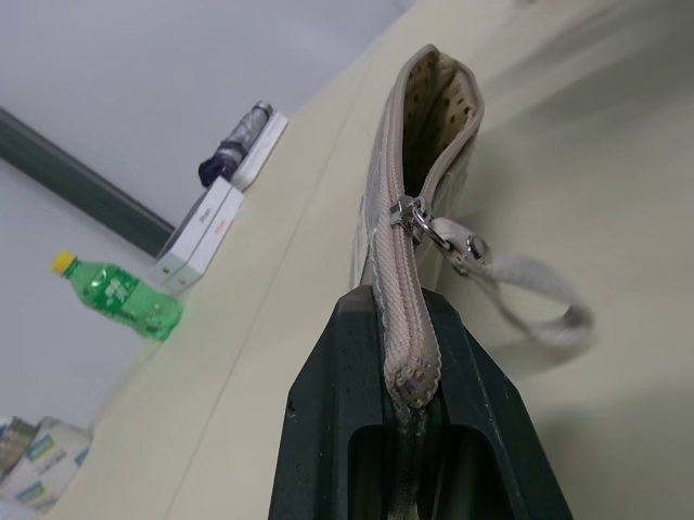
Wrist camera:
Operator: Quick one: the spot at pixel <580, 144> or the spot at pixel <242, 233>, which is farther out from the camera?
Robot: spot at pixel <242, 233>
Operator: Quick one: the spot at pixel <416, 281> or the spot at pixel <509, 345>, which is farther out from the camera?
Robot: spot at pixel <509, 345>
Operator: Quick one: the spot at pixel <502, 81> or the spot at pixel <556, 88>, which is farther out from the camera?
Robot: spot at pixel <502, 81>
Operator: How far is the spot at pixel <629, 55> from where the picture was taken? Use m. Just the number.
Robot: 0.204
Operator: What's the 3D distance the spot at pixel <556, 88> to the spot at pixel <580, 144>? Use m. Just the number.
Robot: 0.058
